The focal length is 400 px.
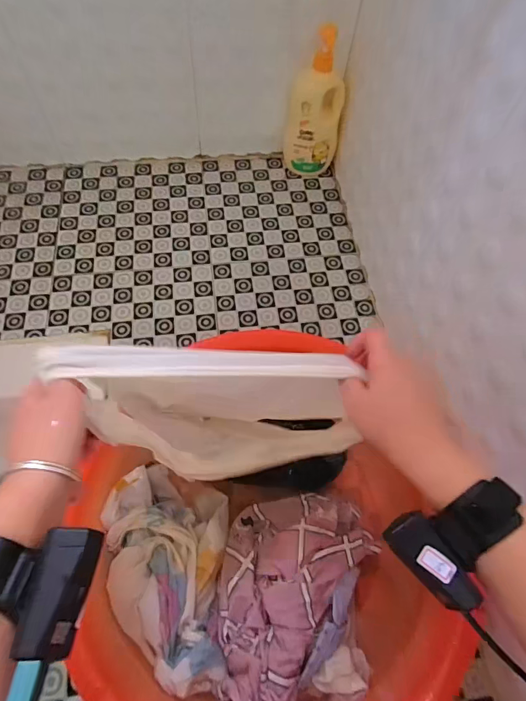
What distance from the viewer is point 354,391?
351 millimetres

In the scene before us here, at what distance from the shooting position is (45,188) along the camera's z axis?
0.811m

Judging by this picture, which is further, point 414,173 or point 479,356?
point 414,173

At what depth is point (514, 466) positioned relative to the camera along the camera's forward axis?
0.411 metres

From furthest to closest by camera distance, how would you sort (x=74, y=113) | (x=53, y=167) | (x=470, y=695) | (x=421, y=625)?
(x=53, y=167) → (x=74, y=113) → (x=470, y=695) → (x=421, y=625)

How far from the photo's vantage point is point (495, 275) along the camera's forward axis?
16.43 inches

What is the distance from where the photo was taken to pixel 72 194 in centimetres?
80.5

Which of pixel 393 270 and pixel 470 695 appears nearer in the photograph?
pixel 470 695

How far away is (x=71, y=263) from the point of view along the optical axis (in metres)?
0.730

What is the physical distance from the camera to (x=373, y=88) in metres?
0.658

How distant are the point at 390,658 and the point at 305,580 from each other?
0.119 m

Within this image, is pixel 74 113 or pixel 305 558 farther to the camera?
pixel 74 113

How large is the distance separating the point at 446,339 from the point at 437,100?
0.963ft

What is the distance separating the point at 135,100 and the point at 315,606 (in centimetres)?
86.2

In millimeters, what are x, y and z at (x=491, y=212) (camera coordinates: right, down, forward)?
(240, -145, 418)

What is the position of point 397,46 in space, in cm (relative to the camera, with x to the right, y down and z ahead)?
(19.4, -43.8, 57.3)

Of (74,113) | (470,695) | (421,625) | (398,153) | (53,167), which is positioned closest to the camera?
(421,625)

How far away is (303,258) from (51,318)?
1.507ft

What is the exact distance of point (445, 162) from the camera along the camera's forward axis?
481 millimetres

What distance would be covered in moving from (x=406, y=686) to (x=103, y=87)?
3.182 ft

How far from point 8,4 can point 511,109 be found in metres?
0.750

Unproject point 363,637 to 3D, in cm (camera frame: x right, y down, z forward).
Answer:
(11.8, 33.5, 46.5)

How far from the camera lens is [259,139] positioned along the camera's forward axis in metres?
0.840
